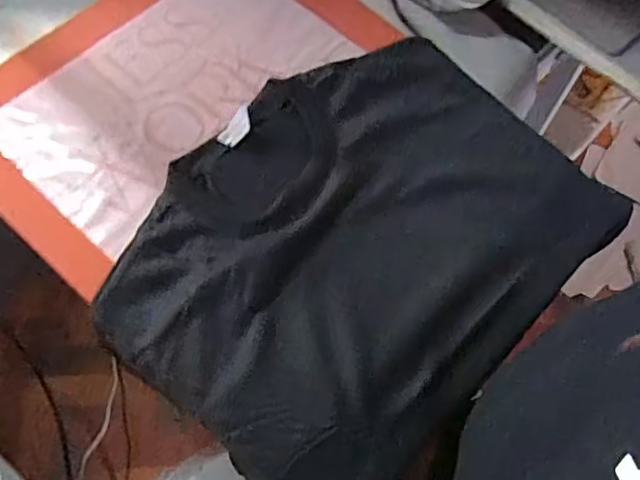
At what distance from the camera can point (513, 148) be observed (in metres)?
0.571

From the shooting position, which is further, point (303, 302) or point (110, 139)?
point (110, 139)

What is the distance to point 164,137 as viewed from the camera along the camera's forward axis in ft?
1.848

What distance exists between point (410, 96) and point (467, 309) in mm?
221

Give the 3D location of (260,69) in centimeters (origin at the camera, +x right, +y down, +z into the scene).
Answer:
(-5.8, -16.9, 59.9)

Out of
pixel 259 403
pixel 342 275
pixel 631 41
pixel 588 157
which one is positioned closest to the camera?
pixel 259 403

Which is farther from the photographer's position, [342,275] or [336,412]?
[342,275]

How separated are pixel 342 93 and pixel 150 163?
0.634ft

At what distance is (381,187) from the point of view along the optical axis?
539 millimetres

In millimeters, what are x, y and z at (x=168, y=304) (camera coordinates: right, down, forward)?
(-123, 54, 477)

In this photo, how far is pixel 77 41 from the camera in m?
0.627

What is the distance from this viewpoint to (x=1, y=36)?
63.4cm

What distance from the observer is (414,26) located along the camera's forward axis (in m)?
0.715

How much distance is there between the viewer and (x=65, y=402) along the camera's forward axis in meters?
1.324

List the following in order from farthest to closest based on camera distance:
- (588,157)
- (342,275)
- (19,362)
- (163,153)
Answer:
(588,157) > (19,362) > (163,153) > (342,275)

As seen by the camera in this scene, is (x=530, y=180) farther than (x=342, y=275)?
Yes

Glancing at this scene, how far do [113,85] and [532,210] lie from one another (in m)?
0.423

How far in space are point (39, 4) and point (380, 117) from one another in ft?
1.301

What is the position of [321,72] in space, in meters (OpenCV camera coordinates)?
(0.003, -0.163, 0.586)

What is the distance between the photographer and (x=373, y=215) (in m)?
0.527

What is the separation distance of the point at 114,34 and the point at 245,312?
33.2cm

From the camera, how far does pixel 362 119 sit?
56.2 cm

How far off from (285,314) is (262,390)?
6.5 centimetres
